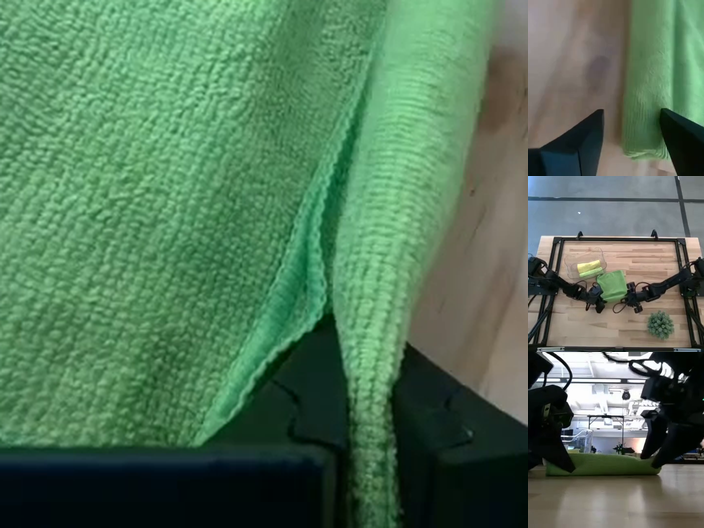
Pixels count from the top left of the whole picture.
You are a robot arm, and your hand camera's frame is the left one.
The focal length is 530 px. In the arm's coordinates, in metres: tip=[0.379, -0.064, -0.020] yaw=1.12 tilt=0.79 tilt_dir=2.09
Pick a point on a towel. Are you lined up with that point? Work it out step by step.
Towel: pixel (376, 355)
Going straight down, the gripper lands at: (343, 347)
Gap right in the image ~ -0.013 m (measured parallel to the ground, though from here the point appears right of the landing spot)
Gap up in the image ~ -0.004 m
Image right, in the arm's axes = (cos(yaw), sin(yaw)) = (cos(1.12), sin(1.12)) = (0.436, 0.900)
Image up, in the arm's axes = (-sin(yaw), cos(yaw)) = (-0.900, 0.436)
Move = gap right * image right + gap up * image up = -0.013 * (0.436, 0.900) + (-0.004) * (-0.900, 0.436) = (-0.002, -0.013) m
New position = tip + move = (0.379, -0.064) + (-0.002, -0.013) = (0.377, -0.077) m
Distance to move = sqrt((-0.002)**2 + (-0.013)**2) = 0.013 m
Lined up (within 0.02 m)? 0.013 < 0.02, so yes
